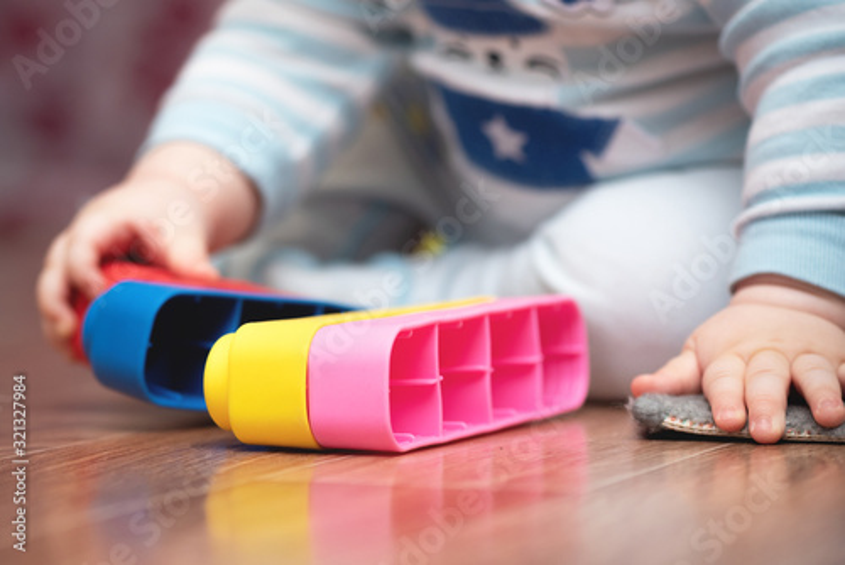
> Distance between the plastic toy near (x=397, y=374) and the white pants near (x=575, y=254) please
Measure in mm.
about 130 mm
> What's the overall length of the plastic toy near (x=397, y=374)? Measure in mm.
about 119 mm
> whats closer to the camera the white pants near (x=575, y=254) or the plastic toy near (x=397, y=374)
the plastic toy
